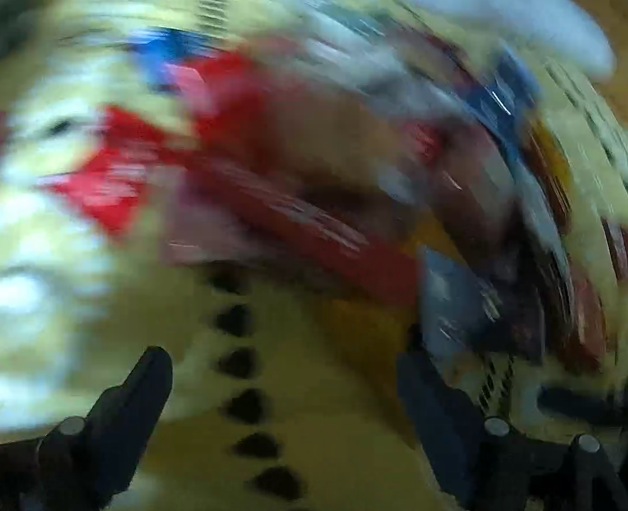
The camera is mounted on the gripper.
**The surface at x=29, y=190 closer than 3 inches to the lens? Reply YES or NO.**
NO

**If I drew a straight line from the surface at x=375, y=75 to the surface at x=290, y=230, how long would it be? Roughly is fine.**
about 4 inches

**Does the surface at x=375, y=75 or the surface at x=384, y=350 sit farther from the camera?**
the surface at x=375, y=75

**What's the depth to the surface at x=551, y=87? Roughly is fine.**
about 20 inches

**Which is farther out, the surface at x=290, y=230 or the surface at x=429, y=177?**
the surface at x=429, y=177

